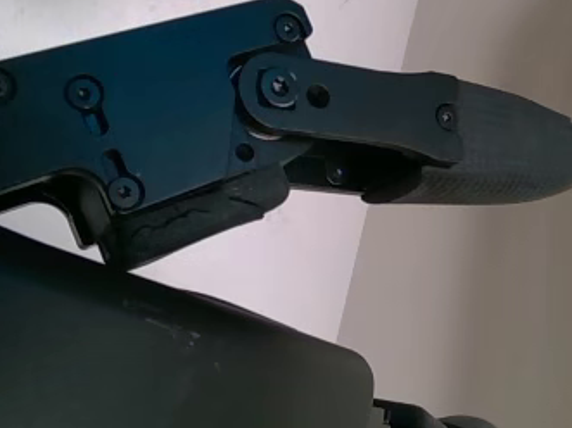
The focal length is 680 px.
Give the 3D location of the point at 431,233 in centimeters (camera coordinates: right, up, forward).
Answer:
(16.3, -2.2, 75.4)

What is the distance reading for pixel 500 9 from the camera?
33.58 inches

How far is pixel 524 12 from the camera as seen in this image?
0.842 meters

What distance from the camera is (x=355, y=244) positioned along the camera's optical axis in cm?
77.0

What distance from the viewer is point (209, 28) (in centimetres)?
8.5

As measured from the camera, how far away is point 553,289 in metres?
0.686

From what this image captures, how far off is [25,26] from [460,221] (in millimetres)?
566

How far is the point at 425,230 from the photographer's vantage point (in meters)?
0.758

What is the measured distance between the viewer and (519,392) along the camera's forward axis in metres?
0.658

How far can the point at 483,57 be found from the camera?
0.830 m

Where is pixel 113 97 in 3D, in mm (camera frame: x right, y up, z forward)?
(-20, 13, 79)

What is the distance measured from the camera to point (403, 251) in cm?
75.7

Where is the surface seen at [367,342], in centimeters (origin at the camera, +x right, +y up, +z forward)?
(8.7, -13.7, 72.9)
